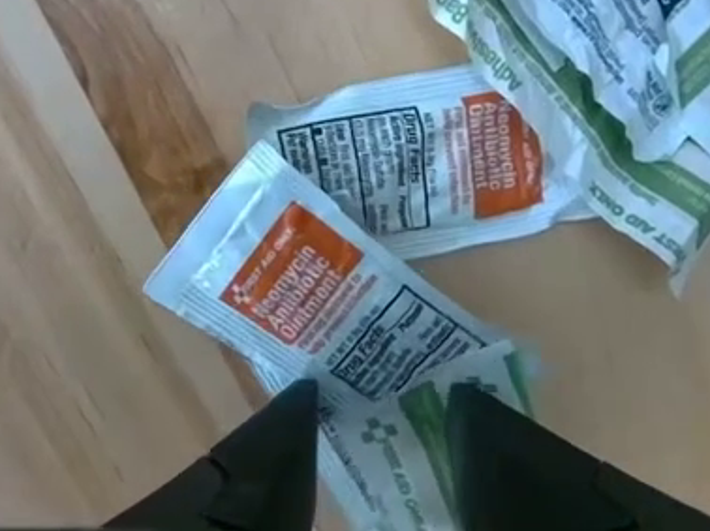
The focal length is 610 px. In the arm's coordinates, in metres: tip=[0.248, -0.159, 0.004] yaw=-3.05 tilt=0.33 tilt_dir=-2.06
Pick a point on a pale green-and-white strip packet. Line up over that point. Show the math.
Pale green-and-white strip packet: at (416, 479)
Going straight down, the gripper lands at: (390, 421)
Gap right in the picture ≈ 0.005 m
Gap up in the picture ≈ -0.012 m
Picture right, in the arm's axes = (cos(yaw), sin(yaw)) = (cos(-3.05), sin(-3.05)) = (-0.996, -0.091)
Picture up, in the arm's axes = (-sin(yaw), cos(yaw)) = (0.091, -0.996)
Move = gap right * picture right + gap up * picture up = 0.005 * (-0.996, -0.091) + (-0.012) * (0.091, -0.996) = (-0.006, 0.011) m
Goal = tip + move = (0.248, -0.159) + (-0.006, 0.011) = (0.242, -0.148) m
Distance to move = sqrt((-0.006)^2 + 0.011^2) = 0.013 m
Already lined up (within 0.02 m)? 0.013 < 0.02, so yes
